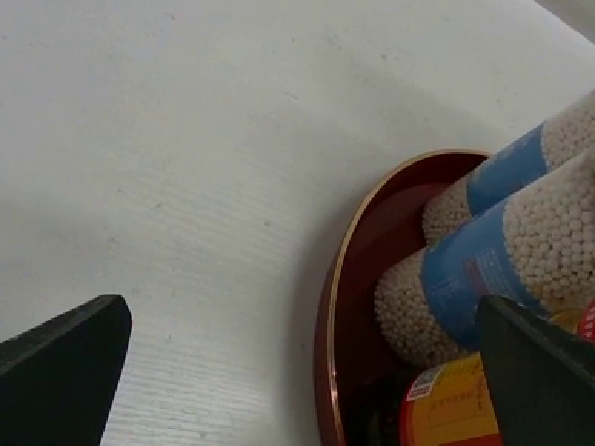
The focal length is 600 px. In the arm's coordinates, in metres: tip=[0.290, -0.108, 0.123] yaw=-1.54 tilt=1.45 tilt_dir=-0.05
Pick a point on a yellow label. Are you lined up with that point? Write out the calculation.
Yellow label: at (462, 434)
Spot straight below the gripper: (146, 410)
Offset right in the picture: about 0.087 m
Offset up in the picture: about -0.013 m
Picture right, in the arm's axes = (cos(yaw), sin(yaw)) = (cos(-1.54), sin(-1.54)) = (0.031, -1.000)
Picture up, in the arm's axes = (-sin(yaw), cos(yaw)) = (1.000, 0.031)
Move = offset right * picture right + offset up * picture up = 0.087 * (0.031, -1.000) + (-0.013) * (1.000, 0.031) = (-0.010, -0.087) m
Goal = tip + move = (0.290, -0.108) + (-0.010, -0.087) = (0.280, -0.195) m
Distance to move = sqrt((-0.010)^2 + (-0.087)^2) = 0.088 m
Lined up (within 0.02 m)? 0.088 >= 0.02, so no
